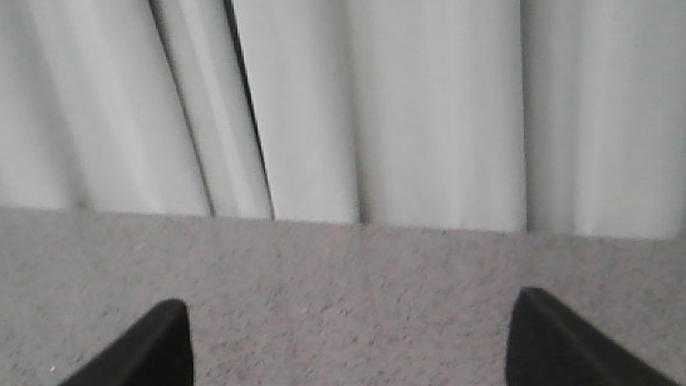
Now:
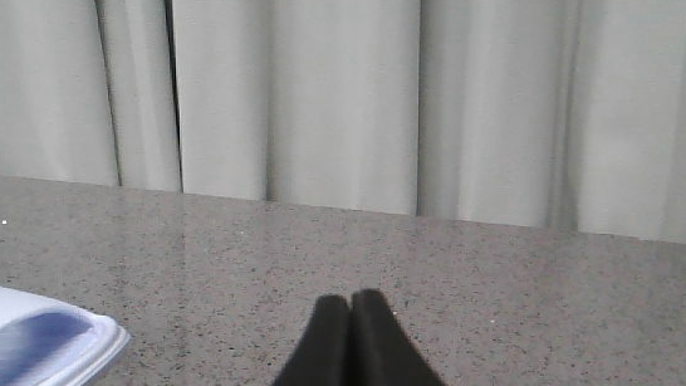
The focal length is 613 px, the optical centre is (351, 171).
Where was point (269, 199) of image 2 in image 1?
[364, 220]
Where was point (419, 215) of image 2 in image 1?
[530, 231]
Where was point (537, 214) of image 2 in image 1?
[671, 224]
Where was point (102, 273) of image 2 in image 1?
[207, 348]
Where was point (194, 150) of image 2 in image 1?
[280, 174]
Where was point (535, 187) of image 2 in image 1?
[670, 196]
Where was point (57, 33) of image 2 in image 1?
[125, 69]
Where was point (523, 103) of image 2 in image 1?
[653, 104]
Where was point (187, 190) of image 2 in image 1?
[279, 216]
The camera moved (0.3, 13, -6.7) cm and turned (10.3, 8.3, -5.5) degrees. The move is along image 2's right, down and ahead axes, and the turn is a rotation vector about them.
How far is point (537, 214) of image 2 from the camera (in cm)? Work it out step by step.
Same point in image 1: (671, 224)
Lens distortion: small
Corrected for the turn = (671, 224) rotated by (-10.3, -8.3, 5.5) degrees = (563, 357)
Disparity in y = 357 - 214 = 143 px
Pixels from centre = 357 - 171 = 186 px
Depth = (focal length * move down - pixels from centre * move ahead) / disparity = (613 * 13 - 186 * (-6.7)) / 143 = (7969 - (-1246.2)) / 143 = 9215.2 / 143 = 64.4 cm
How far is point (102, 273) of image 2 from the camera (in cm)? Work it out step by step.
Same point in image 1: (207, 348)
Lens distortion: small
Corrected for the turn = (207, 348) rotated by (-10.3, -8.3, 5.5) degrees = (70, 467)
Disparity in y = 467 - 273 = 194 px
Pixels from centre = 467 - 171 = 296 px
Depth = (focal length * move down - pixels from centre * move ahead) / disparity = (613 * 13 - 296 * (-6.7)) / 194 = (7969 - (-1983.2)) / 194 = 9952.2 / 194 = 51.3 cm
